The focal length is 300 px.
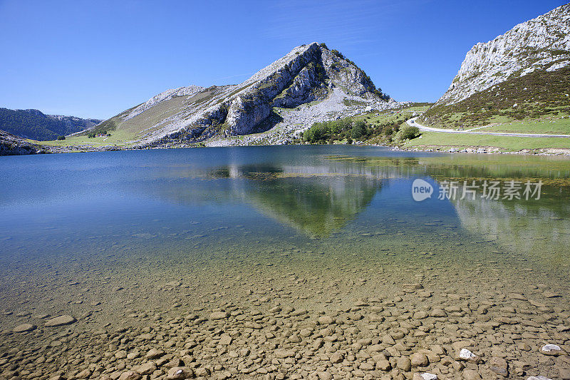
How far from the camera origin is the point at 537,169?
36.5 meters

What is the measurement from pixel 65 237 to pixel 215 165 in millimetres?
47293

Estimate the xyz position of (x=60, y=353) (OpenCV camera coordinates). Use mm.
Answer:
(-5486, 3999, 7285)

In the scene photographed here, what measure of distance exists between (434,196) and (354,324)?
20197 millimetres

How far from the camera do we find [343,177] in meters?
37.7

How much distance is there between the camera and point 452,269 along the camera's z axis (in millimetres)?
11172

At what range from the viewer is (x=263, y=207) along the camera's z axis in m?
22.9

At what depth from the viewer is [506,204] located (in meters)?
21.2

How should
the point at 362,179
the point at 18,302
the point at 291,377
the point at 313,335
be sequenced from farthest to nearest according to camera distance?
the point at 362,179 > the point at 18,302 > the point at 313,335 > the point at 291,377

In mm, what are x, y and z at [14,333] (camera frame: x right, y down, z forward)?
(-7402, 3921, 8172)

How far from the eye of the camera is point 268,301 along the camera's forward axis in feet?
30.5

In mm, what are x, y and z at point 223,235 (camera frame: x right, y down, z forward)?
(-3368, 2492, 16312)

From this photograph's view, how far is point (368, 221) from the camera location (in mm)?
18219

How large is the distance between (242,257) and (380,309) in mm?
6470

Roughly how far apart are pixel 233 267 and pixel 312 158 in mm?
59933

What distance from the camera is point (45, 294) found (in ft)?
33.7

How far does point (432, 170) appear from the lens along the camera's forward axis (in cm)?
4053

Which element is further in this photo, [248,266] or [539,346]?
[248,266]

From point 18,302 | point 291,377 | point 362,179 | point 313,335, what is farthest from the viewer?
point 362,179

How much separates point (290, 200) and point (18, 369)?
19.5 m

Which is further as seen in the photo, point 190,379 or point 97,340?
point 97,340

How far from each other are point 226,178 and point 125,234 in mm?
24593
